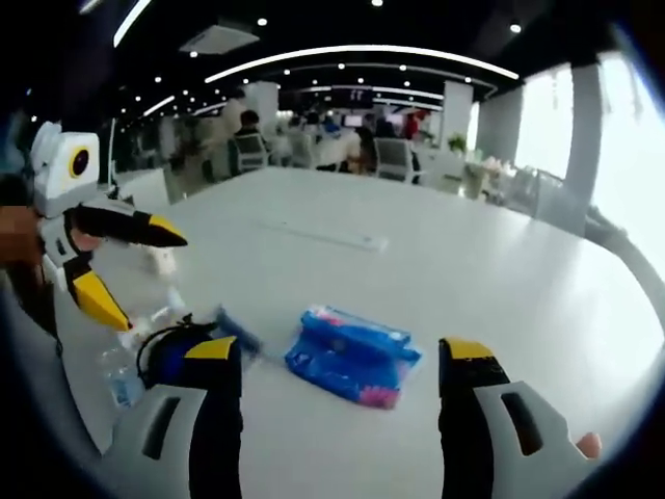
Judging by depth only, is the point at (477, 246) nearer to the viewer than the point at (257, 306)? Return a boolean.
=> false
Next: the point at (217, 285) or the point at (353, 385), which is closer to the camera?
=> the point at (353, 385)
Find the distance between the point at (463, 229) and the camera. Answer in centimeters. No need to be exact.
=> about 56 cm
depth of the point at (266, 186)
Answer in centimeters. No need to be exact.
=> about 82 cm
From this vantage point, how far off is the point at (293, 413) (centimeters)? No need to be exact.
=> about 17 cm
